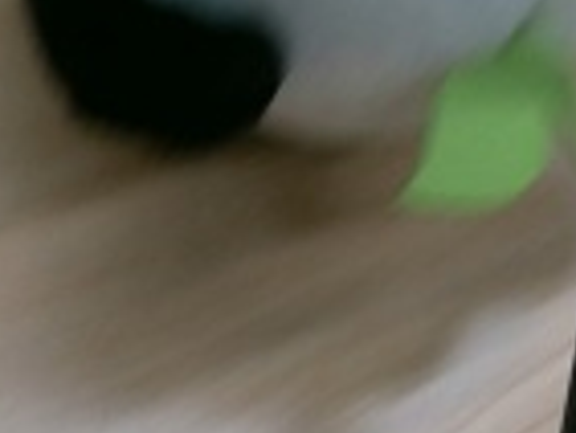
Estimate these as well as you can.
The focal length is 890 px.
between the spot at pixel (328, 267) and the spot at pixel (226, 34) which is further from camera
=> the spot at pixel (328, 267)
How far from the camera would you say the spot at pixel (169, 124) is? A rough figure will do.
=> 0.15 metres
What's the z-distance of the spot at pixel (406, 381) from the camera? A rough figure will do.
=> 0.17 metres
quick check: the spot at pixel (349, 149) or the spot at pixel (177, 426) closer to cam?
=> the spot at pixel (177, 426)
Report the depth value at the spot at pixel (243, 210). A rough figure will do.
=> 0.18 metres
